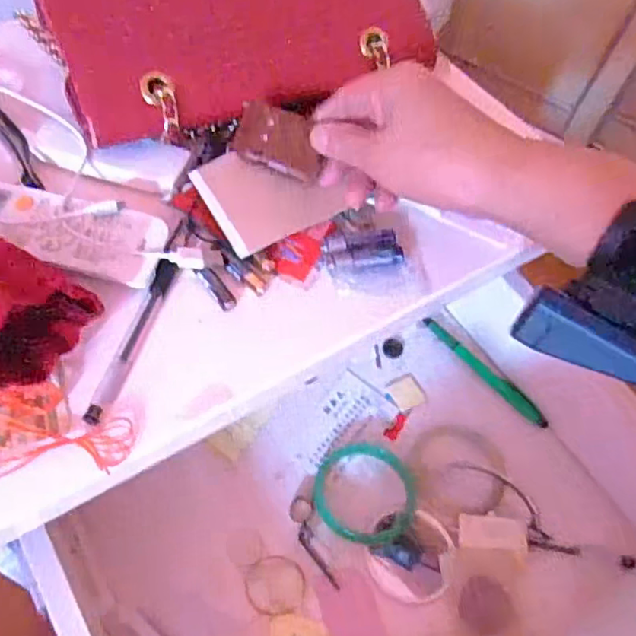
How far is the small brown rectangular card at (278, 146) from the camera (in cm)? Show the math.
Opposite edges: (236, 129), (325, 160)
Physical span parallel to the image plane: about 5.8 cm
Span in the image = sqrt((325 - 236)^2 + (160 - 129)^2) = 94 px
Focal length: about 610 px
Depth = focal length * physical span / span in the image = 610 * 5.8 / 94 = 37.6 cm
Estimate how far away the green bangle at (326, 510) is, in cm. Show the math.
Opposite edges: (366, 442), (366, 546)
Physical span parallel to the image plane: about 7.9 cm
Span in the image = 546 - 442 = 104 px
Depth = focal length * physical span / span in the image = 610 * 7.9 / 104 = 46.3 cm
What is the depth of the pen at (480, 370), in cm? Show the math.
Opposite edges: (427, 318), (547, 427)
Physical span parallel to the image plane: about 13.8 cm
Span in the image = sqrt((547 - 427)^2 + (427 - 318)^2) = 162 px
Depth = focal length * physical span / span in the image = 610 * 13.8 / 162 = 52.0 cm
